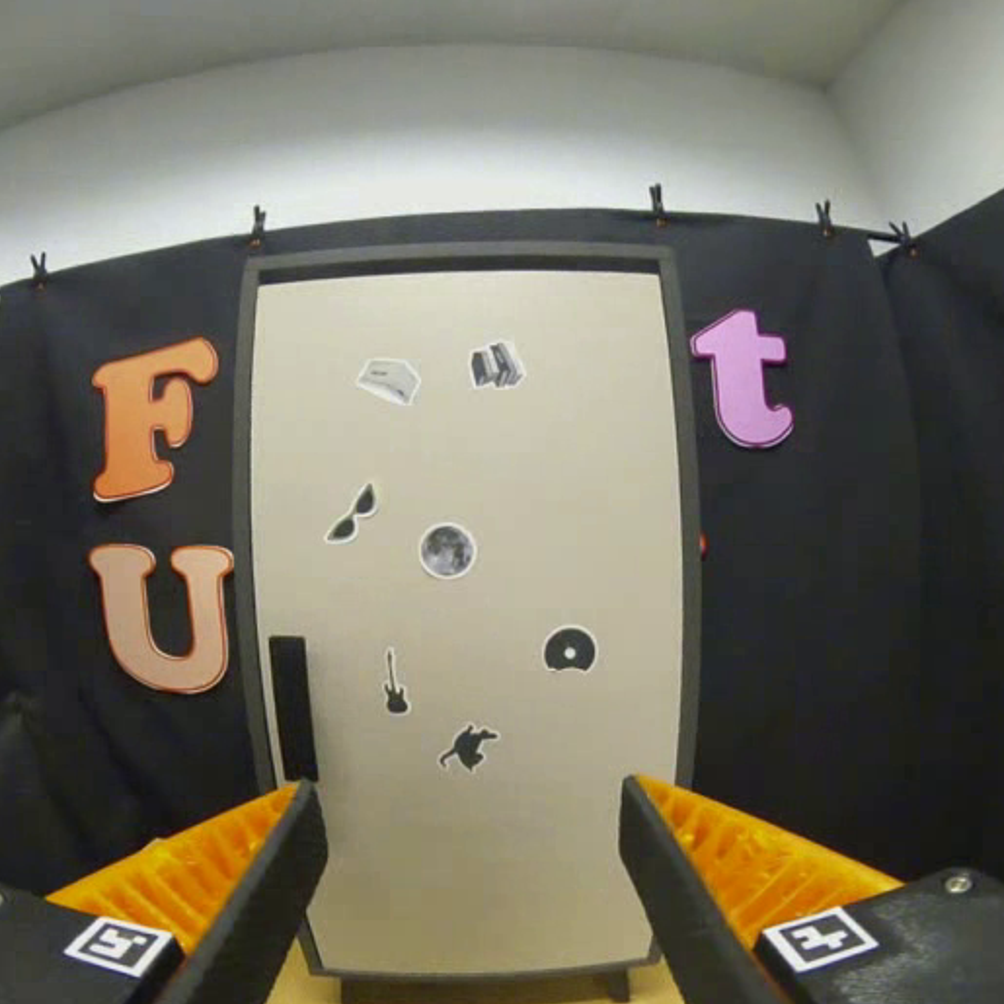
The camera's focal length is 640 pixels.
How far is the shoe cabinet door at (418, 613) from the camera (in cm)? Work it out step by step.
Actual size: about 35.0 cm
Edges: (254, 616), (698, 609)
Size in pixels = sqrt((698 - 254)^2 + (616 - 609)^2) = 444 px
Distance from the camera = focal length * actual size / size in pixels = 640 * 35.0 / 444 = 50.5 cm
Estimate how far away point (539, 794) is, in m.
0.48
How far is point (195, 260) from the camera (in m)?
1.07
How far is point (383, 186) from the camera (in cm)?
151.3
